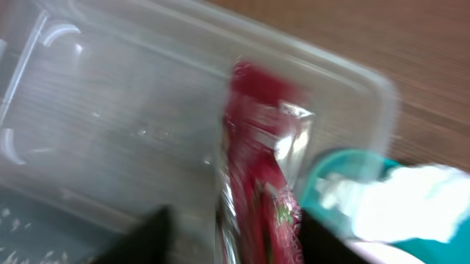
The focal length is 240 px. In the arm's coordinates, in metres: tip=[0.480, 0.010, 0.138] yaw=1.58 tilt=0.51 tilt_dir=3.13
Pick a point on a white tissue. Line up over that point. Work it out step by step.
White tissue: at (412, 206)
Going straight down, the gripper lands at: (233, 173)
Offset right in the picture: about 0.161 m
Offset up in the picture: about -0.025 m
Picture right, in the arm's axes = (cos(yaw), sin(yaw)) = (cos(1.58), sin(1.58)) = (-0.009, 1.000)
Picture up, in the arm's axes = (-sin(yaw), cos(yaw)) = (-1.000, -0.009)
Move = offset right * picture right + offset up * picture up = 0.161 * (-0.009, 1.000) + (-0.025) * (-1.000, -0.009) = (0.024, 0.161) m
New position = tip + move = (0.480, 0.010) + (0.024, 0.161) = (0.504, 0.171) m
Distance to move = sqrt(0.024^2 + 0.161^2) = 0.163 m
Lined up to begin with (within 0.02 m)? 0.163 >= 0.02, so no
